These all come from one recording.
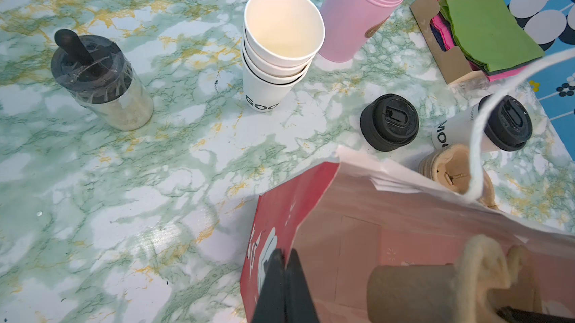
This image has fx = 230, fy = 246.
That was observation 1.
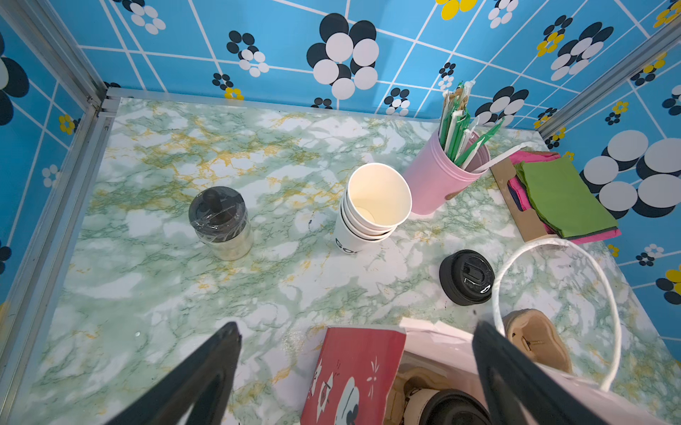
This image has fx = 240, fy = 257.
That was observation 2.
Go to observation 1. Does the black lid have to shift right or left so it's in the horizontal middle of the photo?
left
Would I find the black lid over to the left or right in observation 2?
right
